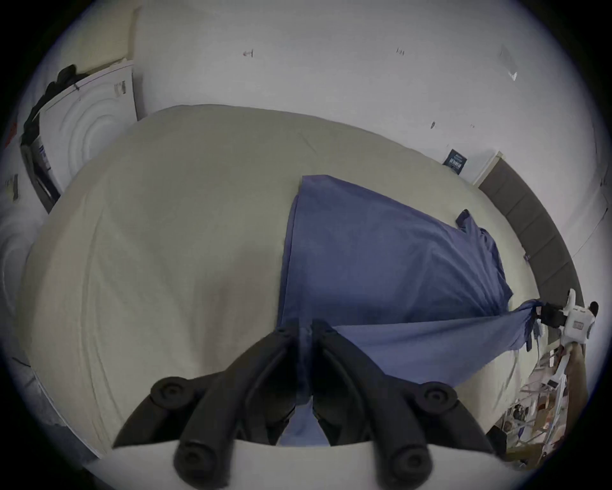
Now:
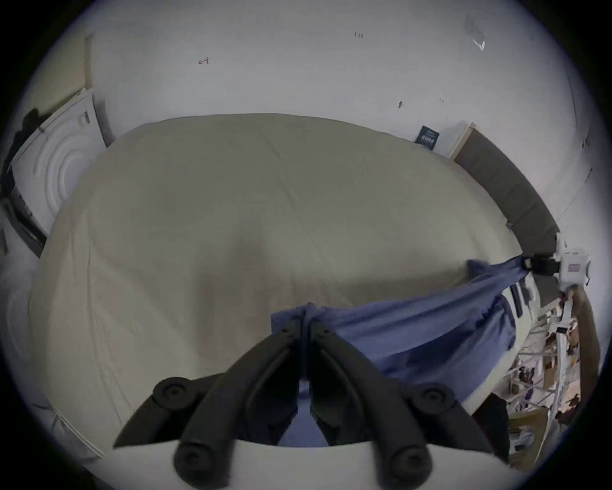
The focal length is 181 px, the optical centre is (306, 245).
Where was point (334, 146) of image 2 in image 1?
[365, 156]
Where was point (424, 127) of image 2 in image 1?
[453, 151]
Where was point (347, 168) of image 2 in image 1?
[377, 180]
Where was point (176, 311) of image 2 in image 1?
[177, 301]
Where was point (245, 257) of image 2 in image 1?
[263, 255]
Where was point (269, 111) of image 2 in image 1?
[303, 112]
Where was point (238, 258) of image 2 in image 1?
[255, 254]
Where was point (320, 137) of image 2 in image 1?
[352, 144]
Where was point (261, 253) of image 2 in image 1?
[281, 252]
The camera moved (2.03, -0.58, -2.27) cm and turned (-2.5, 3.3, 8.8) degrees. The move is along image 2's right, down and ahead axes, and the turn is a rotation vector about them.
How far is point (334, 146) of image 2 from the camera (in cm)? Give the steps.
Match in image 1: (365, 156)
Lens distortion: too large to triangulate
Depth by eye ≈ 52.6 cm
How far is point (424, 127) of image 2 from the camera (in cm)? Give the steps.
Match in image 1: (453, 151)
Lens distortion: too large to triangulate
Depth by eye ≈ 80.5 cm
